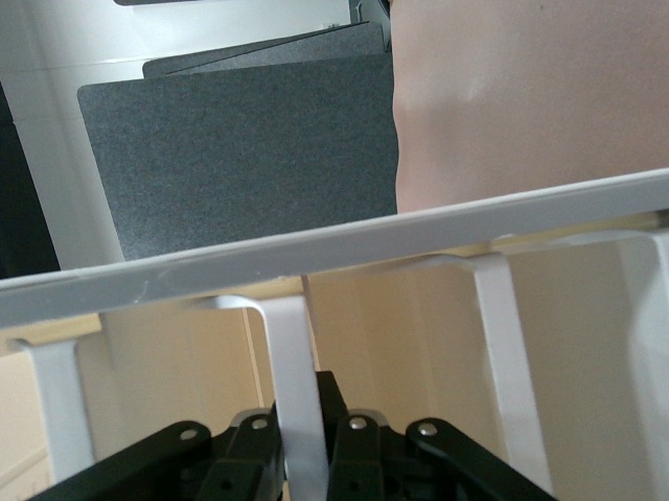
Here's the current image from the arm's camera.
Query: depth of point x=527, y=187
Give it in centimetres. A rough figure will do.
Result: Roughly 26 cm
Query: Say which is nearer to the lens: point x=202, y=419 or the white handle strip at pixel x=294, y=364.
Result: The white handle strip at pixel x=294, y=364
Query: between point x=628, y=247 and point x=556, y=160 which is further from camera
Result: Point x=556, y=160
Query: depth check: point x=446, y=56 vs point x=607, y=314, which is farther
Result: Point x=446, y=56
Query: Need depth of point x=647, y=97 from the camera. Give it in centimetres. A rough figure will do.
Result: Roughly 17 cm
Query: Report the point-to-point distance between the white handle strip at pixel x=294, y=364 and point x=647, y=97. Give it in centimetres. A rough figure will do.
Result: Roughly 18 cm
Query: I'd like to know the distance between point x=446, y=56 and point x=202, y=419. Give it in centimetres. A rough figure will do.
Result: Roughly 33 cm
